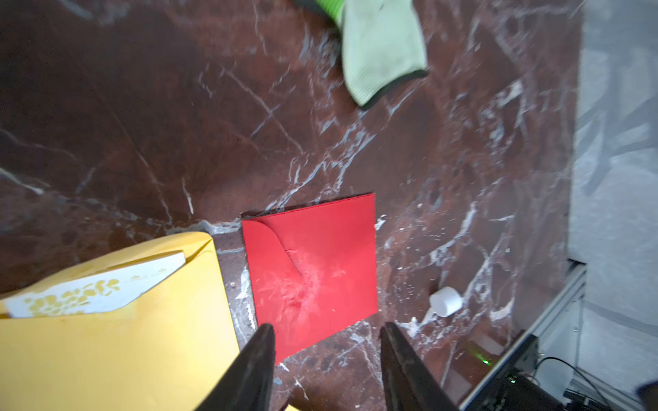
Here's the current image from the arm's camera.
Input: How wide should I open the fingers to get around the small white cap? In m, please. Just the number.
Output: 0.032
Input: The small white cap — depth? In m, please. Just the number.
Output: 0.242
